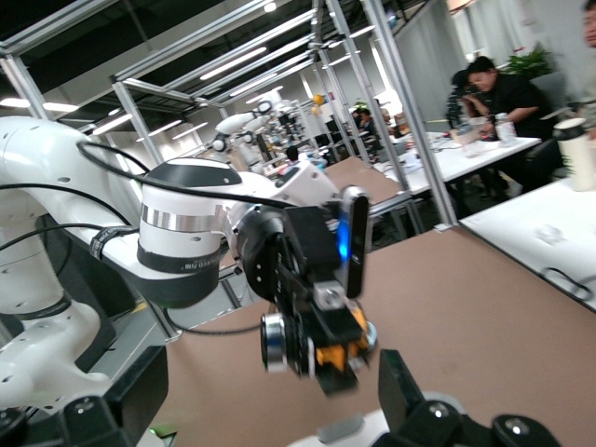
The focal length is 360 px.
Laterally, the switch located at column 340, row 352 lies away from the gripper tips by 4 cm to the right.
Counting only the direction the gripper points, the switch located at column 340, row 352 is ahead of the jaw tips by 11 cm.
